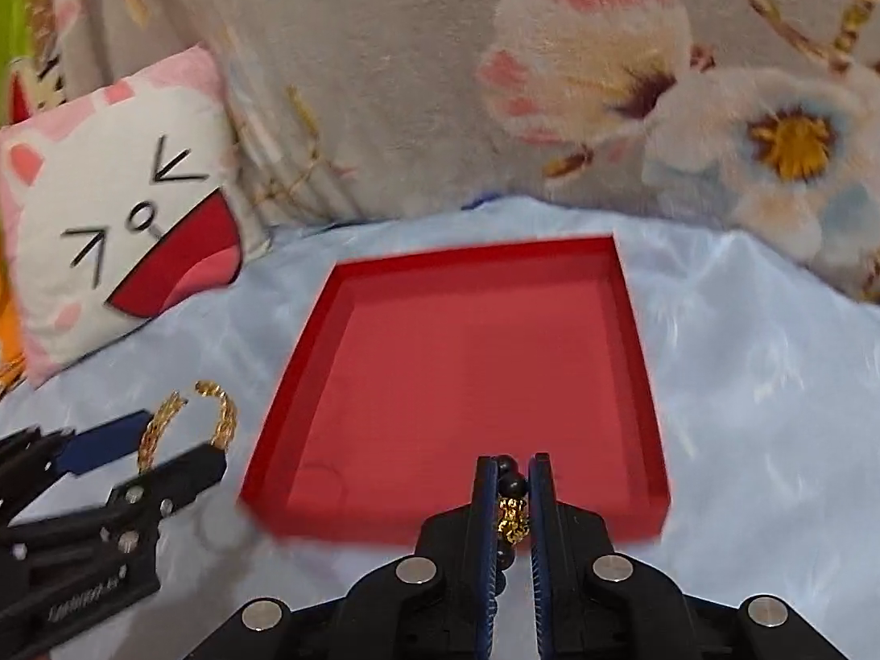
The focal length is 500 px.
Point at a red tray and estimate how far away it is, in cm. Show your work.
Position in the image: (428, 363)
Opposite edges: (274, 397), (649, 388)
Size in the image = √((649 - 274)² + (397 - 388)²) = 375 px
Physical size ≈ 25.8 cm
Depth = focal length × physical size / size in the image = 500 × 25.8 / 375 = 34.4 cm
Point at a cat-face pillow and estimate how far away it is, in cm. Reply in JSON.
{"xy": [124, 210], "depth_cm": 41.1}
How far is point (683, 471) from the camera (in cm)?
30.3
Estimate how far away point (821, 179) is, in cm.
32.0
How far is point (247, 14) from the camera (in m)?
0.385
